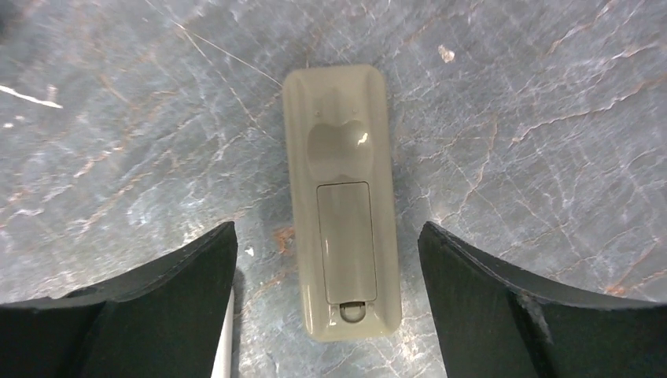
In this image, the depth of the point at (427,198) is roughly 18 centimetres.
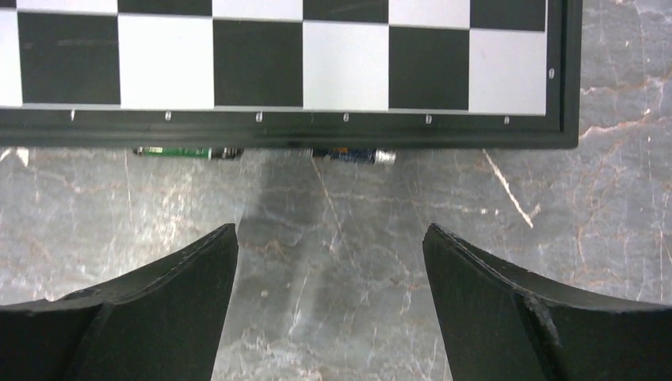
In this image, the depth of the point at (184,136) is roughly 14 centimetres.
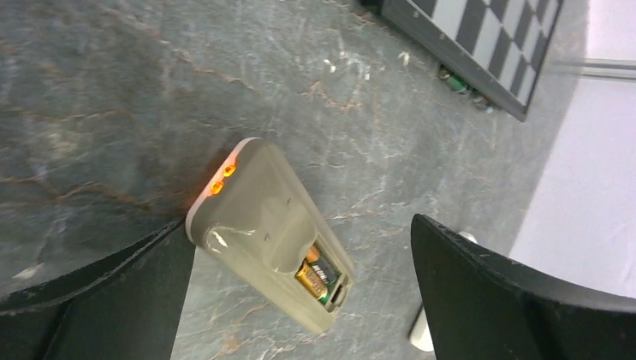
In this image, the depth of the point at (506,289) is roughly 8 centimetres.
